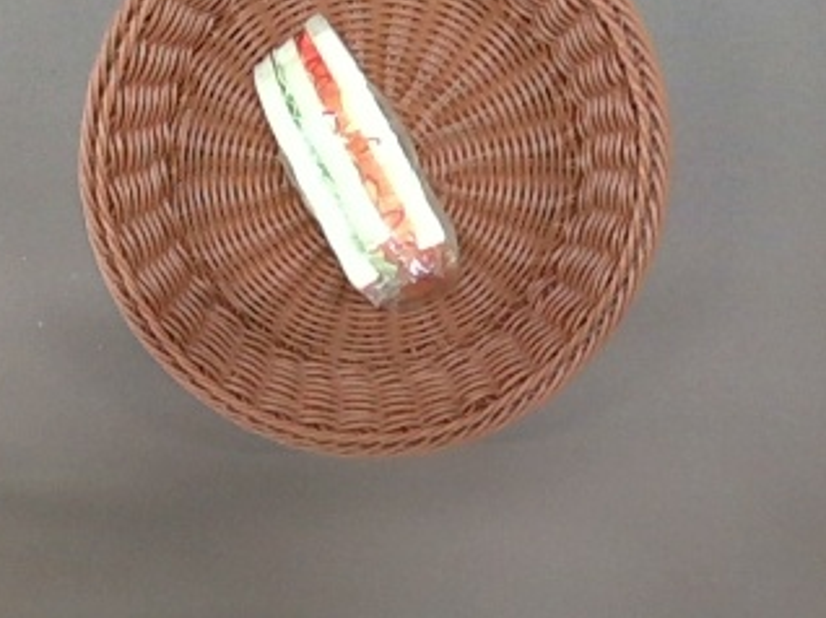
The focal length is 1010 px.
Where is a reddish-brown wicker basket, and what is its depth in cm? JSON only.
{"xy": [479, 11], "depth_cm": 51.3}
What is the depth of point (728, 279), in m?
0.570
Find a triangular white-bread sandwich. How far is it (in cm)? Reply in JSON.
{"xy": [351, 167], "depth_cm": 45.5}
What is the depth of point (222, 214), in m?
0.553
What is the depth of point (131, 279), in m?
0.521
